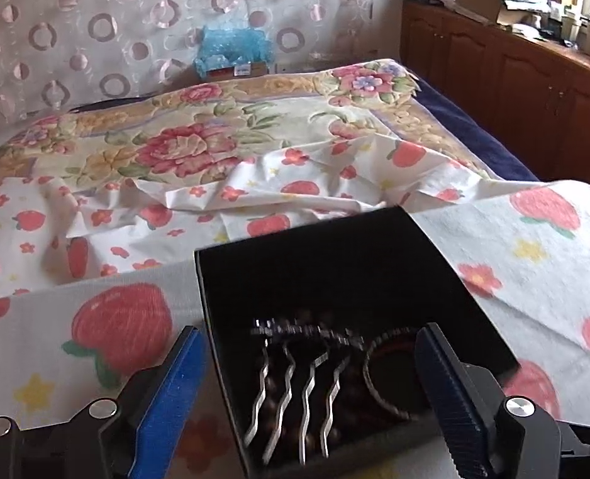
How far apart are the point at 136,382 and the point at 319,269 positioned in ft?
0.514

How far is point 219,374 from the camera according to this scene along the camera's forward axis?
0.505 feet

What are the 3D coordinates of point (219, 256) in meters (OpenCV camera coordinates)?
(-0.041, 0.010, 0.210)

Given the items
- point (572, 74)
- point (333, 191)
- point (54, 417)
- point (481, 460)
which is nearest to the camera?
point (481, 460)

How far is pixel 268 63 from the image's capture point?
1777mm

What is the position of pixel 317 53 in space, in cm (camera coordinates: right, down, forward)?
(11.3, -97.2, 186.3)

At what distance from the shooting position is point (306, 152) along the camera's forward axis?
0.920 m

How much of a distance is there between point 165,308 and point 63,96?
6.326 ft

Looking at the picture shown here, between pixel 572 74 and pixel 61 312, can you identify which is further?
pixel 572 74

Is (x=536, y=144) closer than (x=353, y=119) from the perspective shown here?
No

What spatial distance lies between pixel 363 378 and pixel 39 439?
16.2 cm

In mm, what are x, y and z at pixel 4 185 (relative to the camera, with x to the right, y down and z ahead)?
(-751, -133, 783)

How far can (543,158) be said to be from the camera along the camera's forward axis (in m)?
1.283

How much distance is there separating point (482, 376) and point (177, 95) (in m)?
1.306

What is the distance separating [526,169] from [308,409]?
3.119 ft

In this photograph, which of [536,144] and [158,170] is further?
[536,144]

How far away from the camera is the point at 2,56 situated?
4.446 feet

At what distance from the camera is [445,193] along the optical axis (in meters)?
0.633

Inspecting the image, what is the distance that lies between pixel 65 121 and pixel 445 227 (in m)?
1.238

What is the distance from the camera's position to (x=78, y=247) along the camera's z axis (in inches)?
23.97

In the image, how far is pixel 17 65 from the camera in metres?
1.422

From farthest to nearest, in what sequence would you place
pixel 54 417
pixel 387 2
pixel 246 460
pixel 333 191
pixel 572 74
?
pixel 387 2, pixel 572 74, pixel 333 191, pixel 54 417, pixel 246 460

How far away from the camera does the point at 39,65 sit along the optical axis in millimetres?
1473
